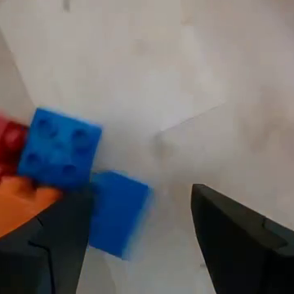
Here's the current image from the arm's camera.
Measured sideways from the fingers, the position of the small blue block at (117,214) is 0.01 meters left.
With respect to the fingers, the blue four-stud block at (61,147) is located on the left.
